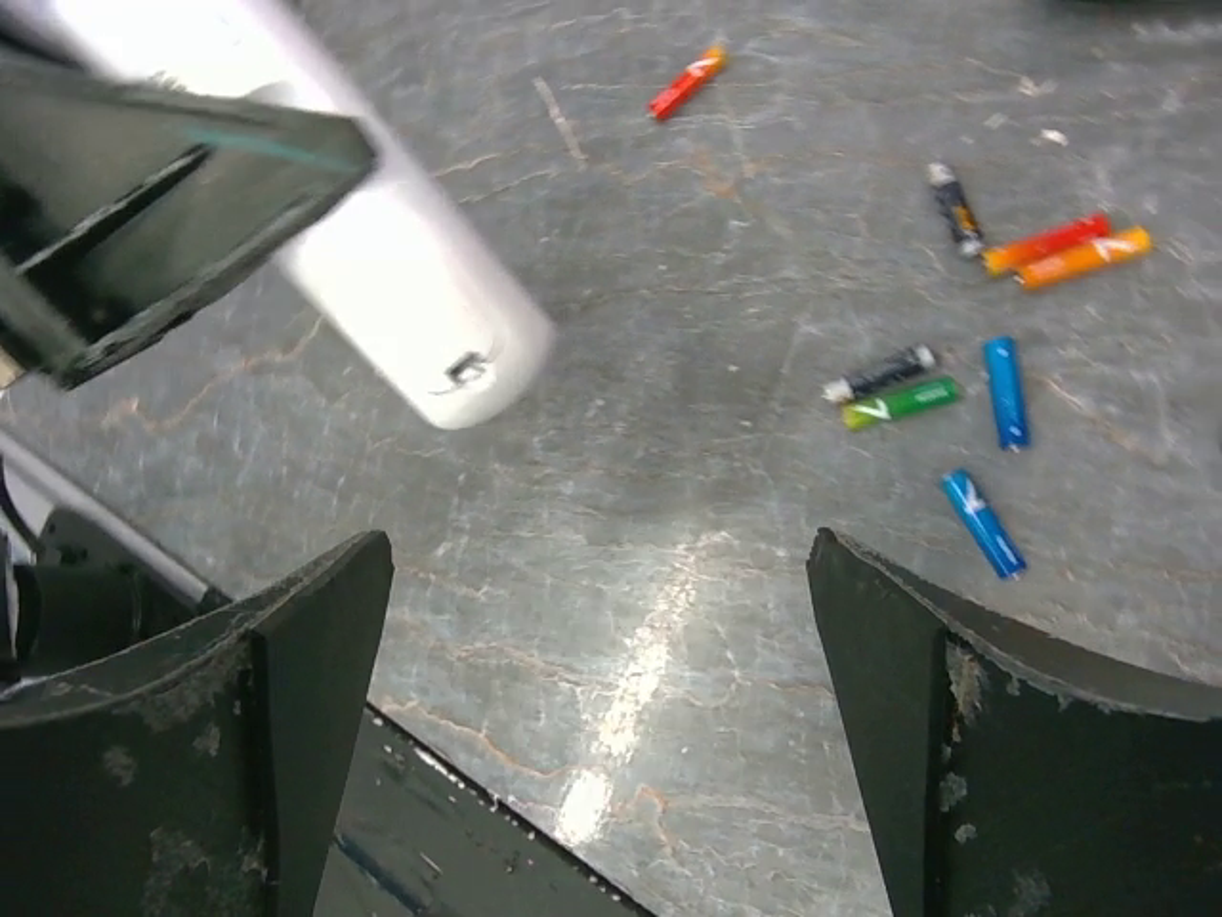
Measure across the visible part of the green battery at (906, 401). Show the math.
True size ≈ 4.2 cm
Edges: (845, 419), (955, 387)
Size in pixels = √((955 - 845)² + (419 - 387)²) = 115 px
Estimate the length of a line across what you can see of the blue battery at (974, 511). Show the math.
True size ≈ 4.3 cm
Edges: (949, 472), (1017, 576)
Size in pixels = √((1017 - 949)² + (576 - 472)²) = 124 px
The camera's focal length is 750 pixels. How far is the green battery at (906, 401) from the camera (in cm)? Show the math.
Distance = focal length × true size / size in pixels = 750 × 4.2 / 115 = 27.4 cm
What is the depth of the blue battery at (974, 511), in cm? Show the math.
Distance = focal length × true size / size in pixels = 750 × 4.3 / 124 = 26.0 cm
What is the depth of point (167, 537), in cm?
44.8
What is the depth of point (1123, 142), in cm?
28.6
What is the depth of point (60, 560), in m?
0.465
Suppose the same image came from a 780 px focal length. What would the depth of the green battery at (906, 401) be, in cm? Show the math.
Distance = focal length × true size / size in pixels = 780 × 4.2 / 115 = 28.5 cm
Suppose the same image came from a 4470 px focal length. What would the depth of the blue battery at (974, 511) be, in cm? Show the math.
Distance = focal length × true size / size in pixels = 4470 × 4.3 / 124 = 155.0 cm
